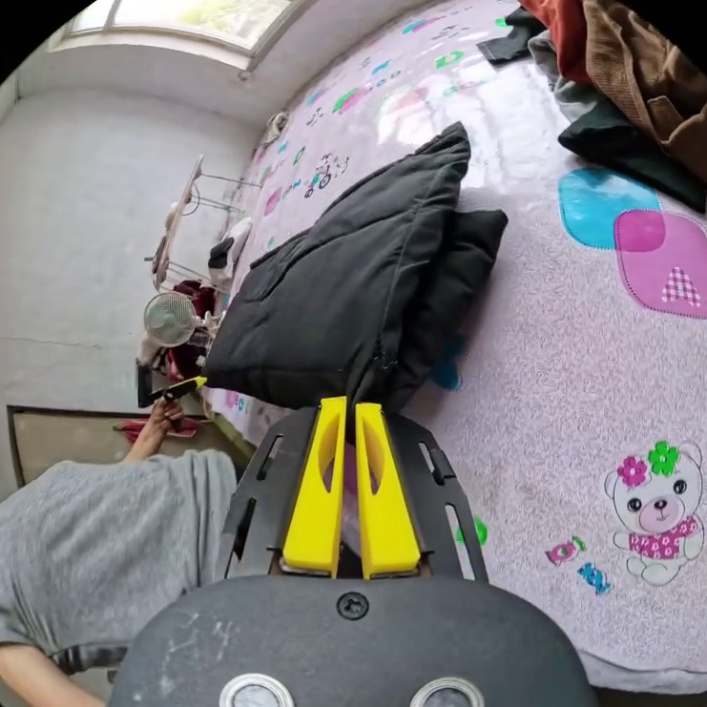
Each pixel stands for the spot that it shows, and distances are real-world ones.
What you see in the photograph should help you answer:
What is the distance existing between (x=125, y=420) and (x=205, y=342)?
1.622 meters

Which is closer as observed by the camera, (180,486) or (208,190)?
(180,486)

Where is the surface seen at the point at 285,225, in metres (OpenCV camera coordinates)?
(-0.391, -0.759, 1.485)

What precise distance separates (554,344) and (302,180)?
1627 mm

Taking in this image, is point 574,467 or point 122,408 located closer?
point 574,467

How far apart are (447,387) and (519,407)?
0.548ft

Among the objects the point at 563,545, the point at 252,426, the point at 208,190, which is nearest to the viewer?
the point at 563,545

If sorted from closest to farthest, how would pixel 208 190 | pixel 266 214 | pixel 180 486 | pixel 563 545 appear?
1. pixel 563 545
2. pixel 180 486
3. pixel 266 214
4. pixel 208 190

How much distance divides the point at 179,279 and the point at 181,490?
312.2 cm

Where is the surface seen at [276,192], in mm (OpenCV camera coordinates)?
(-573, -1239, 1834)

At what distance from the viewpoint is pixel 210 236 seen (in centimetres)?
306.5

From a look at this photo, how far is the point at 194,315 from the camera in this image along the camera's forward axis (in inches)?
76.56

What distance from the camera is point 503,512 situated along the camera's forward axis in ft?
1.337

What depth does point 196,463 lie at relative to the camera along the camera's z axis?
0.657 meters

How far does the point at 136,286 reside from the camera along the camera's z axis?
8.348ft

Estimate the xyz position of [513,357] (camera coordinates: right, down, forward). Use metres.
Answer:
(0.312, -0.002, 0.472)

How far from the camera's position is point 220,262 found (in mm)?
2067

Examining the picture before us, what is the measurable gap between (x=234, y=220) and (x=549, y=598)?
3707 mm

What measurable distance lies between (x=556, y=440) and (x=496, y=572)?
29.2 cm

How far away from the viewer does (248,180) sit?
2.907m

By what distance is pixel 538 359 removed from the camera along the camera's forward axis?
43.6 centimetres

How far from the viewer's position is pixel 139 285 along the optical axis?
257.0cm

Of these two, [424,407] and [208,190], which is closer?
[424,407]
